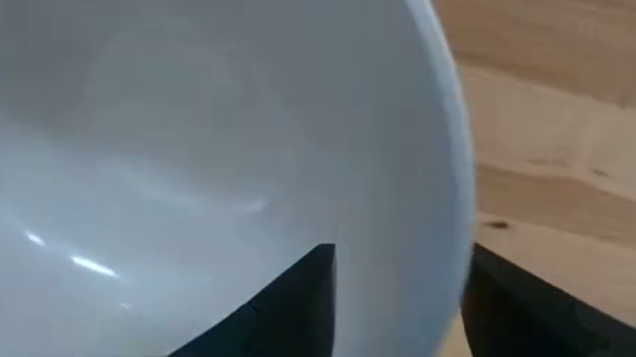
end effector advance needed to reach the white bowl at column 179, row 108	45 mm
the white bowl side-to-side offset relative to the gripper	left by 65 mm
Aim at the white bowl image vertical direction	up
